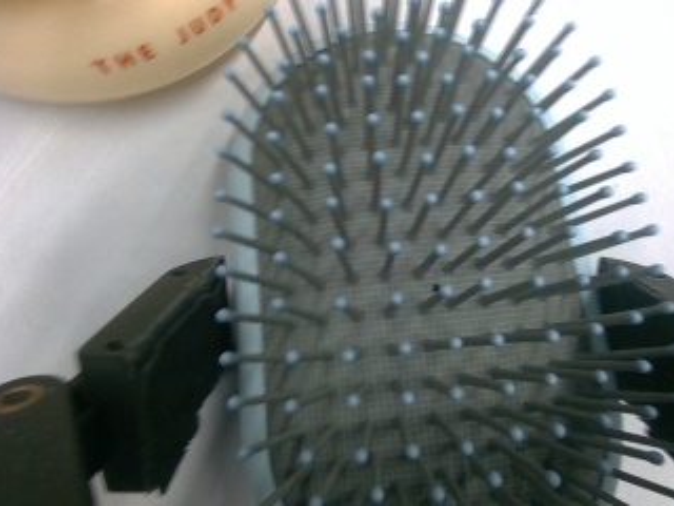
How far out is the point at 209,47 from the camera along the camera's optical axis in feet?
0.336

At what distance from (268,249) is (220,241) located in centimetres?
3.9

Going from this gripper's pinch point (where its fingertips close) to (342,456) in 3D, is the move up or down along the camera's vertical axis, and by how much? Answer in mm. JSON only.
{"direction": "down", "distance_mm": 25}

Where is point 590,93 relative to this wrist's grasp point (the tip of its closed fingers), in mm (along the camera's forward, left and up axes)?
(3, -48, 48)

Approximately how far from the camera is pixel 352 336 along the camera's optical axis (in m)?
0.076

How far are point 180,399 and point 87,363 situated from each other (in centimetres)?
1.5

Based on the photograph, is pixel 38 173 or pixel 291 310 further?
pixel 38 173

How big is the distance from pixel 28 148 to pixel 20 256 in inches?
1.07

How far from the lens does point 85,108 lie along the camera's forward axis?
11.8cm

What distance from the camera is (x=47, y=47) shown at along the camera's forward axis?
0.294 feet

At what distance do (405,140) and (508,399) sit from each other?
1.83 inches

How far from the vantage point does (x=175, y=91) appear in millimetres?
118

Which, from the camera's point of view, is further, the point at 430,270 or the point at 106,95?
the point at 106,95

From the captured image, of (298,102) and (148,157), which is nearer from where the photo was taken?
(298,102)

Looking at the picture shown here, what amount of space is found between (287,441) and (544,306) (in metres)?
0.048

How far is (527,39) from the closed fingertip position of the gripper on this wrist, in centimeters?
7.2

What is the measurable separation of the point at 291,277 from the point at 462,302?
0.029 metres

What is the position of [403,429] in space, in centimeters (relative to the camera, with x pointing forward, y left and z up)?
(7.1, -1.1, -2.8)

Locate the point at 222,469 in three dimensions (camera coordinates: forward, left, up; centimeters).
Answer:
(9.8, 2.4, -4.6)

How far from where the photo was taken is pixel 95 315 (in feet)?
0.347

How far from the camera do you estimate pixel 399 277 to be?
3.03 inches

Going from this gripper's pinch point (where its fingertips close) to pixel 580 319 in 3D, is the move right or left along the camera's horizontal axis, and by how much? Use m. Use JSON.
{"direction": "right", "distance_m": 0.024}

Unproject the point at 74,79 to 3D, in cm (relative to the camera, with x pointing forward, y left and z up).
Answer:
(9.7, 5.4, 3.6)

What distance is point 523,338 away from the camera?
7.0cm

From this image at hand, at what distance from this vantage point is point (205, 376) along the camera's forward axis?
80mm
